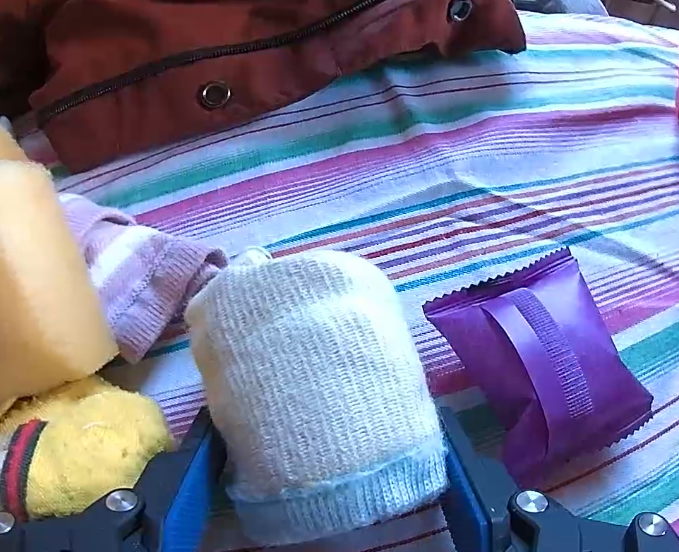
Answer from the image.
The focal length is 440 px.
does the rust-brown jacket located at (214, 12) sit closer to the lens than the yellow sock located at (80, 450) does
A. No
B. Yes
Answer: A
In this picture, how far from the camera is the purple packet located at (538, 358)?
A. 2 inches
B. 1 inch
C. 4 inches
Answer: C
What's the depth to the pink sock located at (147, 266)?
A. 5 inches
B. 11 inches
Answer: A
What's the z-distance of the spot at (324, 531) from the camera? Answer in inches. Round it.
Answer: 3 inches.
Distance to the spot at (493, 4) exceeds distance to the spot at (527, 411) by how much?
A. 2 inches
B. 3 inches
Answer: B
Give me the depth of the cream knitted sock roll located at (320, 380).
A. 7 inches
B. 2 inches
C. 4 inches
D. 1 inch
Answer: C
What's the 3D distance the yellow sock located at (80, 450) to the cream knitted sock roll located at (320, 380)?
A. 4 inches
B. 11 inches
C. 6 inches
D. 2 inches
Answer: D
